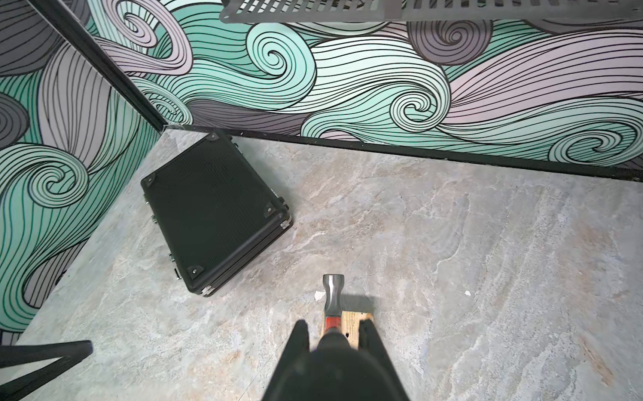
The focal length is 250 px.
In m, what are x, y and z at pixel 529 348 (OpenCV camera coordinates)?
(0.309, 0.204, 0.371)

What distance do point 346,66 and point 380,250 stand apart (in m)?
0.333

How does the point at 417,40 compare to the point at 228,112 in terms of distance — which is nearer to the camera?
the point at 417,40

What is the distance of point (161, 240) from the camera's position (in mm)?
560

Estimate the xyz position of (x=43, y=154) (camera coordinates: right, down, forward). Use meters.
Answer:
(-0.599, -0.093, 0.561)

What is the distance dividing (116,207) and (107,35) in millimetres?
367

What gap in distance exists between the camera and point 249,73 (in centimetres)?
54.8

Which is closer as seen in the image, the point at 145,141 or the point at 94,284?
the point at 94,284

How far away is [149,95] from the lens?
701 mm

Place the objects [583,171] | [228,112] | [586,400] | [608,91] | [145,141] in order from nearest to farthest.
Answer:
[586,400] → [608,91] → [583,171] → [228,112] → [145,141]

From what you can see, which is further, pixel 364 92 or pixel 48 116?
pixel 48 116

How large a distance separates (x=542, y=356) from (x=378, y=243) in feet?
0.910

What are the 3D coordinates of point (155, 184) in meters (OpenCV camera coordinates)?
(-0.360, -0.033, 0.561)

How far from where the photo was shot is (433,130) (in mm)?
539

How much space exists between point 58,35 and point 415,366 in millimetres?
916

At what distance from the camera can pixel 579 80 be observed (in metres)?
0.380

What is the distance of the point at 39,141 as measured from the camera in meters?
0.551

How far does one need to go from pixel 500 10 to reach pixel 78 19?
2.610ft

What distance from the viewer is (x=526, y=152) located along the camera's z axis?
0.519 meters

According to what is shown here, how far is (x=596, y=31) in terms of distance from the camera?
1.064 ft

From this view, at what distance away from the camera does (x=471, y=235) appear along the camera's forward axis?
0.460 metres

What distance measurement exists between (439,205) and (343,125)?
0.900 feet

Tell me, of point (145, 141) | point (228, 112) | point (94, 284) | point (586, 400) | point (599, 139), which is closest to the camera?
point (586, 400)
